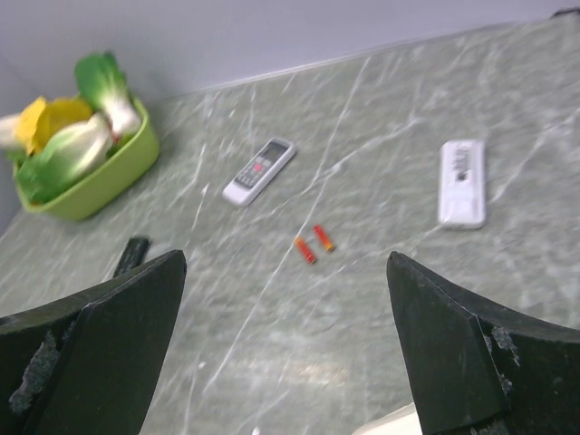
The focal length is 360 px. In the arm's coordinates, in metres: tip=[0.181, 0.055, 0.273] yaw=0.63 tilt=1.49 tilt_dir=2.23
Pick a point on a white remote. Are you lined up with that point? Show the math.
White remote: pixel (462, 181)
Spot straight below the gripper: (385, 380)
Offset right in the picture ≈ 0.125 m
Offset up in the picture ≈ 0.215 m
Picture right, in the arm's axes = (cos(yaw), sin(yaw)) = (cos(0.63), sin(0.63)) = (0.808, 0.589)
Picture up, in the arm's axes = (-sin(yaw), cos(yaw)) = (-0.589, 0.808)
Move = offset right * picture right + offset up * picture up = 0.125 * (0.808, 0.589) + 0.215 * (-0.589, 0.808) = (-0.026, 0.247) m
New position = tip + move = (0.181, 0.055) + (-0.026, 0.247) = (0.155, 0.302) m
Distance to move = sqrt((-0.026)^2 + 0.247^2) = 0.248 m
Lined up (within 0.02 m)? 0.248 >= 0.02, so no
